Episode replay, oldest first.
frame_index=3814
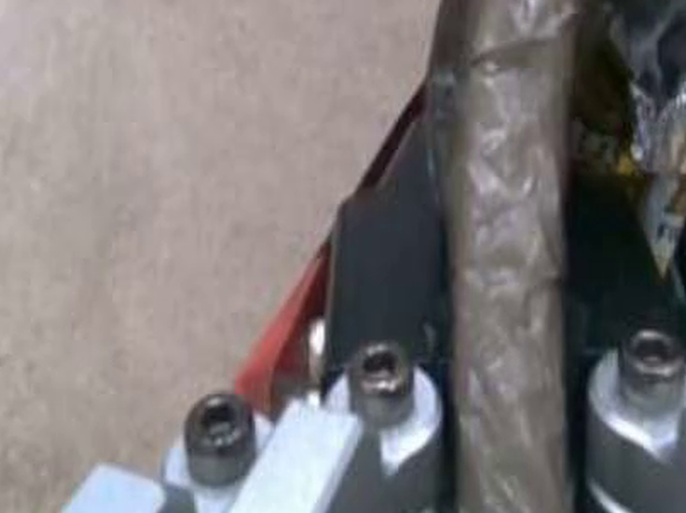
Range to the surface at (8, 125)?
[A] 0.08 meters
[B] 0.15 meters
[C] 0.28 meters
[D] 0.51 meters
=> D
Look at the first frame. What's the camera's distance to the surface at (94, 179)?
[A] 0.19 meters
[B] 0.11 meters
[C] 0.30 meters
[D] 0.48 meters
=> D
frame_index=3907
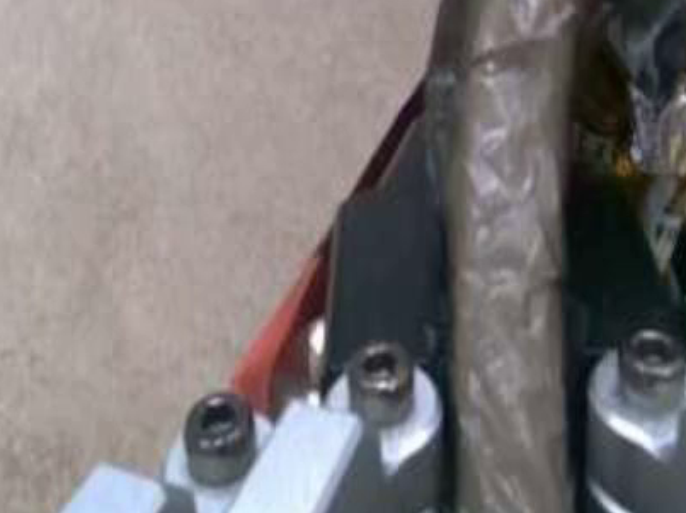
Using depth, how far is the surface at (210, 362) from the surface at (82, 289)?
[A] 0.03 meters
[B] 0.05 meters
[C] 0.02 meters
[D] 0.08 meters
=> D
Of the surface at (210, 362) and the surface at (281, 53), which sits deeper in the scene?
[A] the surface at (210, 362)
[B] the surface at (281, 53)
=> B
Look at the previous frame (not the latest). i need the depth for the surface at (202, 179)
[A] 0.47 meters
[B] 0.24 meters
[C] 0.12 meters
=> A
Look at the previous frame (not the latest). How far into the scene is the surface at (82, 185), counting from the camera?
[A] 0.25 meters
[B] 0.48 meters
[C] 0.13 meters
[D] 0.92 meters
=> B
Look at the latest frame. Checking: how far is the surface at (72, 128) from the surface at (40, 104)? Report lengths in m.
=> 0.03 meters
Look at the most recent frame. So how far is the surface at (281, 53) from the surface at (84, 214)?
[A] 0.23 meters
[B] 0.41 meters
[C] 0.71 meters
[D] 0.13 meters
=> D
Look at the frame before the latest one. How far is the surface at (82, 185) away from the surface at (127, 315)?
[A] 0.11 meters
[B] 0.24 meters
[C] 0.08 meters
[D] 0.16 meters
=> C
